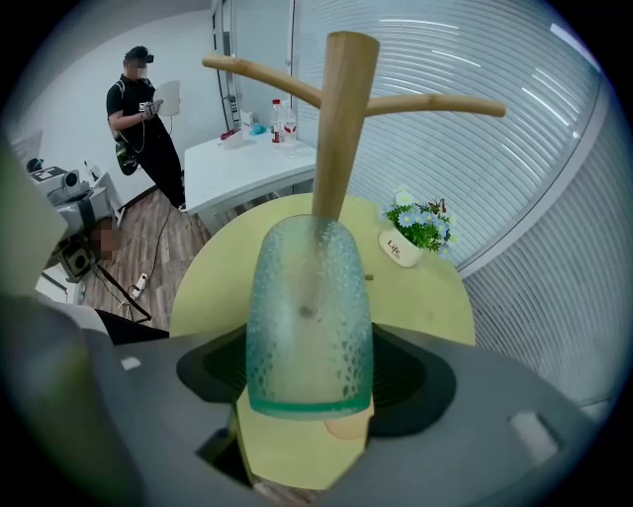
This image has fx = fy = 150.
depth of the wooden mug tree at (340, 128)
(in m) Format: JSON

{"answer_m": 0.054}

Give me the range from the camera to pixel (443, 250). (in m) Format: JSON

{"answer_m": 0.258}

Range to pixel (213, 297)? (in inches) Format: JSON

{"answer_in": 11.6}

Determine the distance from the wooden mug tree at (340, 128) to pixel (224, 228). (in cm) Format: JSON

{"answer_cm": 45.2}

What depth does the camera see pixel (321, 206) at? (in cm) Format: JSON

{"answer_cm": 9.4}

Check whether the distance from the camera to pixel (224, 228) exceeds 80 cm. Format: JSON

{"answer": false}

